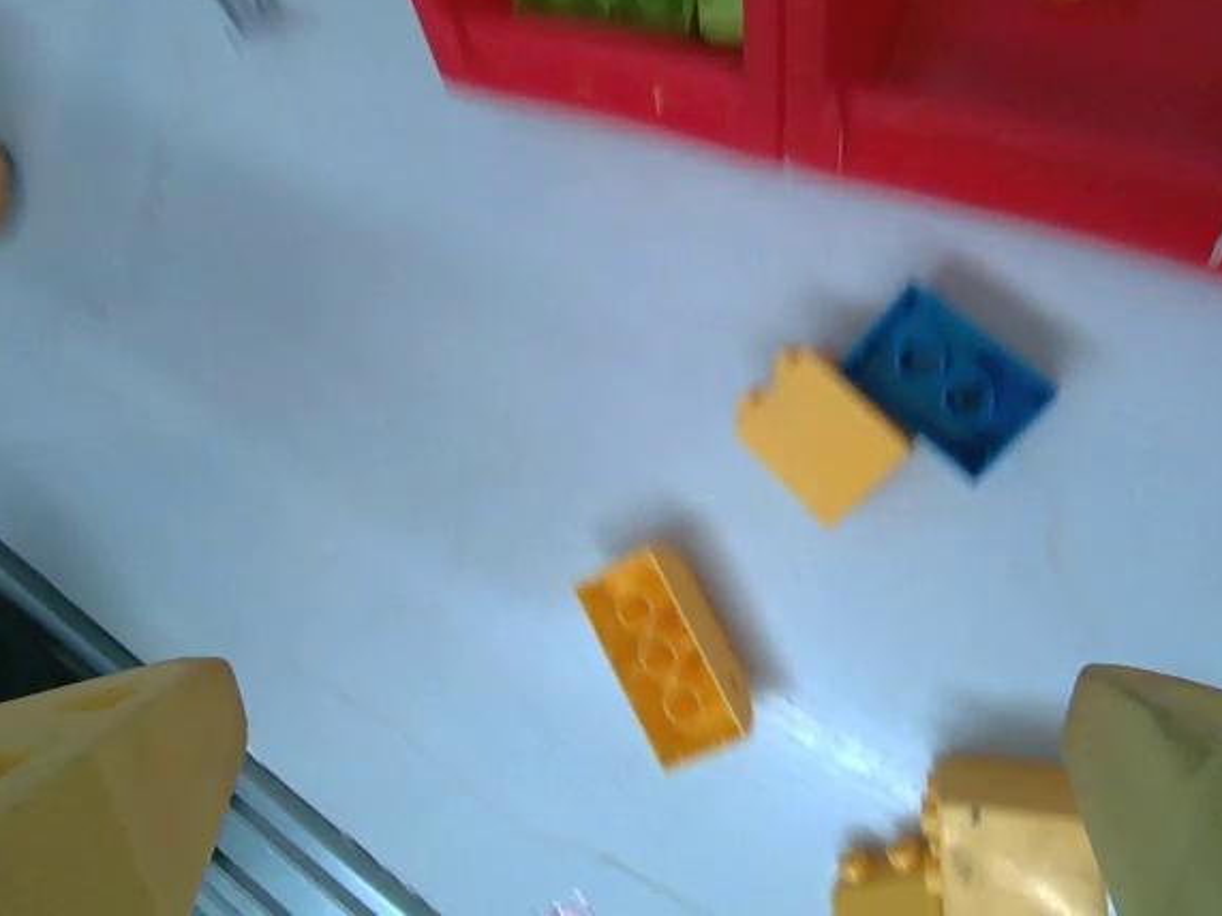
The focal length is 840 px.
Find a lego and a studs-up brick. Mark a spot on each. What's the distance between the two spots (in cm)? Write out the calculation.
Lego: pixel (662, 638), depth ≈ 25.8 cm
Studs-up brick: pixel (825, 439), depth ≈ 22.7 cm
Difference across the image ≈ 7.6 cm
Depth difference = 25.8 - 22.7 = 3.1 cm
Total distance = √(difference across the image² + depth difference²) = √(7.6² + 3.1²) = 8.2 cm
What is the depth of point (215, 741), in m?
0.089
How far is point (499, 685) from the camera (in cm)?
31.0
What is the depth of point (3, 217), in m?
0.417
